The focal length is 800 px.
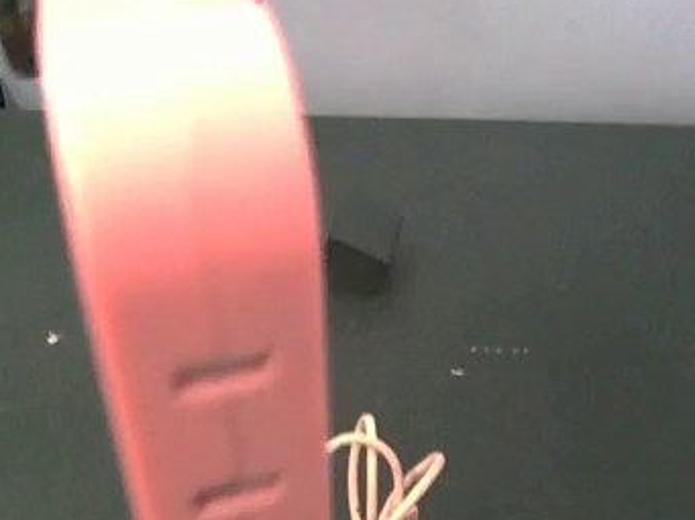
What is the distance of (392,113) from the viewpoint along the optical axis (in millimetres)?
696

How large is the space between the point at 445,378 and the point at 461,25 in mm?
366

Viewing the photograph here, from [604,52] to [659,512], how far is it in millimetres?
453

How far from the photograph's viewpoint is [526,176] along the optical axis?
55.4cm

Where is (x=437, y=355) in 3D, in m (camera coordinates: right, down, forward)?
(0.045, 0.049, 0.401)

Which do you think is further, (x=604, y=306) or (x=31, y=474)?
(x=604, y=306)

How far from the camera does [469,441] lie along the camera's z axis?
355 millimetres

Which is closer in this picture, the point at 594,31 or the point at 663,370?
the point at 663,370

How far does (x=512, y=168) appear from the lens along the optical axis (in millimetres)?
564

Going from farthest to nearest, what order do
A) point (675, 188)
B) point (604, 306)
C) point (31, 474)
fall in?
point (675, 188)
point (604, 306)
point (31, 474)

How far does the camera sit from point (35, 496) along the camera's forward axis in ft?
1.04

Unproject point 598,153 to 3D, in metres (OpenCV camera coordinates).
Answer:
(0.183, -0.077, 0.589)

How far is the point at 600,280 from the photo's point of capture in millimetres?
462

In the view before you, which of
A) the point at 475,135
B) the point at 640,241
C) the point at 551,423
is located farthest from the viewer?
the point at 475,135

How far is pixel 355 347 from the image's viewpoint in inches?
15.86

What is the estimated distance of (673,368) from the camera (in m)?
0.40

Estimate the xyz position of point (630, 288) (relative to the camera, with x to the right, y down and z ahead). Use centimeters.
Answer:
(16.2, 1.7, 45.7)

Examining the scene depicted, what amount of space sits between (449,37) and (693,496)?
43.4 cm

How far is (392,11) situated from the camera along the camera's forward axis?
0.65 metres

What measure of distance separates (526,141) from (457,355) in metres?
0.25

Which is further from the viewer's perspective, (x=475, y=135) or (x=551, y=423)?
(x=475, y=135)
